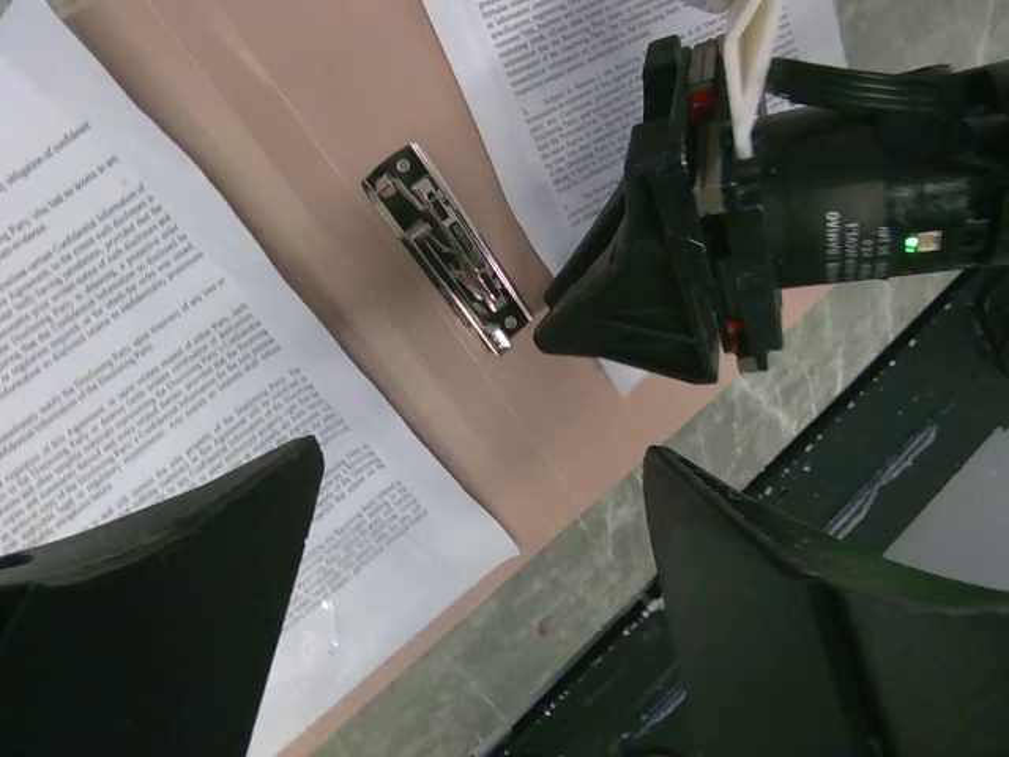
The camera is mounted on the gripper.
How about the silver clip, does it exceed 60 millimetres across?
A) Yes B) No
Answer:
B
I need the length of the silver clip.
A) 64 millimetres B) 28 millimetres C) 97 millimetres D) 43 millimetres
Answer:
C
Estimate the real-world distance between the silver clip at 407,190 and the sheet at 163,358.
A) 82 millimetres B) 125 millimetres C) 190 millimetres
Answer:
B
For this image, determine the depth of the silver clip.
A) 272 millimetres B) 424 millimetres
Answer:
A
